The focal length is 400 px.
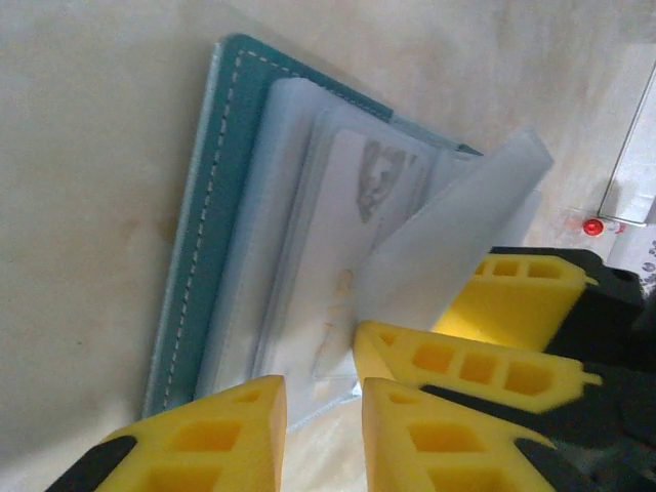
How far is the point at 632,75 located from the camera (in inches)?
12.71

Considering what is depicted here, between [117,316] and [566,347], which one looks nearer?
[117,316]

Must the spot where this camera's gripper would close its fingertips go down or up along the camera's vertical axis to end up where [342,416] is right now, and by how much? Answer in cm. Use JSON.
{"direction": "down", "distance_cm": 3.4}

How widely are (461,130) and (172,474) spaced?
14.8 cm

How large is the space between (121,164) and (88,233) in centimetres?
1.4

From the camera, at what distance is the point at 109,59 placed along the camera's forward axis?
67 millimetres

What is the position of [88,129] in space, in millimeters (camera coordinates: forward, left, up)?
(68, 40, 20)

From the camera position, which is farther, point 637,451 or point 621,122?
point 621,122

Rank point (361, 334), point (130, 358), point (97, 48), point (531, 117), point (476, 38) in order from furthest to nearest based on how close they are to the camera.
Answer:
point (531, 117) > point (476, 38) > point (361, 334) > point (130, 358) > point (97, 48)

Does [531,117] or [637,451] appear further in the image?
[531,117]

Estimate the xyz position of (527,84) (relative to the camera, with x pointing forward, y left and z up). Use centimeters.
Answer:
(18.7, -9.6, 7.7)

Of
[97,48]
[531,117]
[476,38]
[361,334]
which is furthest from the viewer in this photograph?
[531,117]

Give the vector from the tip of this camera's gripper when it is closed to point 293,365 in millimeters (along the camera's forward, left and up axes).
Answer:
(16, 8, 3)

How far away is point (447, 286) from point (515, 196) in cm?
3.6

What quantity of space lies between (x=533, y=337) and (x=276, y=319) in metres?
0.09

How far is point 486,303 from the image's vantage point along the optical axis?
0.456 ft

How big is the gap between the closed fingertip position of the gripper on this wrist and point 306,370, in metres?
0.02

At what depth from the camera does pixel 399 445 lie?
0.06 metres

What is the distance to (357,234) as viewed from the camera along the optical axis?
0.367ft

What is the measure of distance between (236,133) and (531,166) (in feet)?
0.26

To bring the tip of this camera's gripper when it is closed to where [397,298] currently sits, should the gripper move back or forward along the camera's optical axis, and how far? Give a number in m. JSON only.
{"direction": "forward", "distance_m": 0.039}

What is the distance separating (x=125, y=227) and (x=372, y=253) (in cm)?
6.9

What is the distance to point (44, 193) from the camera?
0.07 m

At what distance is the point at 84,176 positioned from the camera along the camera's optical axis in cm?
7.0

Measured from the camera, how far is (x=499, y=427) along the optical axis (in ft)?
0.22

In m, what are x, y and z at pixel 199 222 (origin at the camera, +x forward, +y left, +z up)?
(0.083, 0.025, 0.005)

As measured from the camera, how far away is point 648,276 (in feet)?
1.92
